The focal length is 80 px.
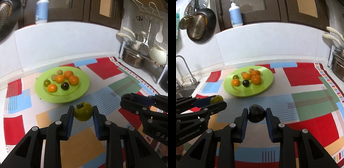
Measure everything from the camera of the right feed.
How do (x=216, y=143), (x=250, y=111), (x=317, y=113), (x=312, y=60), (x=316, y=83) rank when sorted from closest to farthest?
(x=216, y=143), (x=250, y=111), (x=317, y=113), (x=316, y=83), (x=312, y=60)

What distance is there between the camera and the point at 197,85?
416mm

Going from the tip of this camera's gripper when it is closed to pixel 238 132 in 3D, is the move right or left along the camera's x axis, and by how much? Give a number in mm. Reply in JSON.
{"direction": "left", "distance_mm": 18}

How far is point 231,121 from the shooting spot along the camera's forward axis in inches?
8.16

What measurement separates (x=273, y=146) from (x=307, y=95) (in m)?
0.203

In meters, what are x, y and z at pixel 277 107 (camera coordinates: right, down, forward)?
(0.054, 0.071, 0.233)

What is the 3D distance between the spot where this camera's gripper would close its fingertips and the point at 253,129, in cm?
9.5

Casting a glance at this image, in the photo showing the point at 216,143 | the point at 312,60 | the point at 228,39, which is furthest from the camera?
the point at 312,60

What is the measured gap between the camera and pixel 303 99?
9.46 inches

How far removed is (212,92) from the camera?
320 mm

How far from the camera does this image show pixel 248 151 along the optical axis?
0.137 metres

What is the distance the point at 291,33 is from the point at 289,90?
29.8cm

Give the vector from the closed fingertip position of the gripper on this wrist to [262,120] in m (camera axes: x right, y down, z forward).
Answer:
(0.012, 0.057, 0.075)

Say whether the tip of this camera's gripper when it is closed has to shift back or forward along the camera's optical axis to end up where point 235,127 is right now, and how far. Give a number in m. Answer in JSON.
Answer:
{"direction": "back", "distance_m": 0.055}

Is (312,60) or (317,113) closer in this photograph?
(317,113)

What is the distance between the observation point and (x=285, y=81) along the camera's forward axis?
12.87 inches

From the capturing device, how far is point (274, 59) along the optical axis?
16.56 inches

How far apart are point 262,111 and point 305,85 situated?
25.9cm

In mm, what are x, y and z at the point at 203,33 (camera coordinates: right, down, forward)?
(-290, -274, 276)

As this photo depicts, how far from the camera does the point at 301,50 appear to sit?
39.0cm

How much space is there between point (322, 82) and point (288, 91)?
201 millimetres

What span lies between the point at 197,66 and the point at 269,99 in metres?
0.542

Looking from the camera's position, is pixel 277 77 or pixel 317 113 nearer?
pixel 317 113

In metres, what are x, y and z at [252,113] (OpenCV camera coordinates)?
(-0.011, 0.042, 0.108)

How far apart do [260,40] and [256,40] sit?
0.018 meters

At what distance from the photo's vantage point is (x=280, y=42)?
370mm
